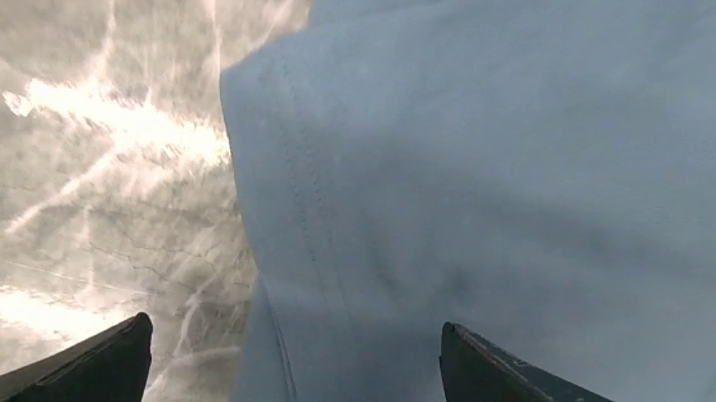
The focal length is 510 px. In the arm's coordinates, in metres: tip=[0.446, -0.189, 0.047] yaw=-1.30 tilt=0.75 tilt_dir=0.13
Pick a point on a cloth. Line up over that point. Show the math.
Cloth: pixel (483, 147)
Where the gripper would land: (287, 307)
Gap right in the picture ≈ 0.069 m
Gap up in the picture ≈ 0.058 m
Picture right, in the arm's axes = (cos(yaw), sin(yaw)) = (cos(-1.30), sin(-1.30)) = (0.267, -0.964)
Picture up, in the arm's axes = (-sin(yaw), cos(yaw)) = (0.964, 0.267)
Move = gap right * picture right + gap up * picture up = 0.069 * (0.267, -0.964) + 0.058 * (0.964, 0.267) = (0.074, -0.051) m
Target = tip + move = (0.446, -0.189) + (0.074, -0.051) = (0.520, -0.240) m
Length of the move = sqrt(0.074^2 + (-0.051)^2) = 0.090 m
Lined up before moving (within 0.02 m)? 0.090 >= 0.02, so no
